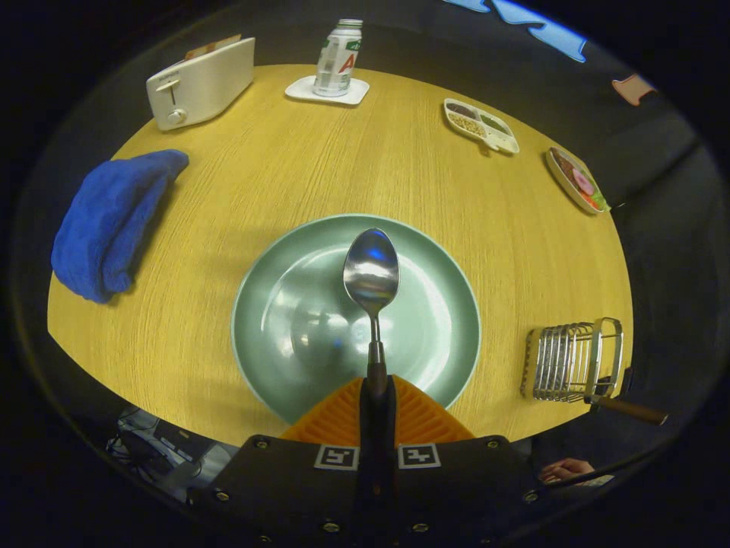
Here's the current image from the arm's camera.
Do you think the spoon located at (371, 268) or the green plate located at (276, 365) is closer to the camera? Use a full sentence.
Between the spoon located at (371, 268) and the green plate located at (276, 365), the one that comes first in depth is the spoon.

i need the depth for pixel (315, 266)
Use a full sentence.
The camera is separated from pixel (315, 266) by 20.3 cm.

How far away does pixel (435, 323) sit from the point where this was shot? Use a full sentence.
The estimated depth of pixel (435, 323) from the camera is 20.9 cm.

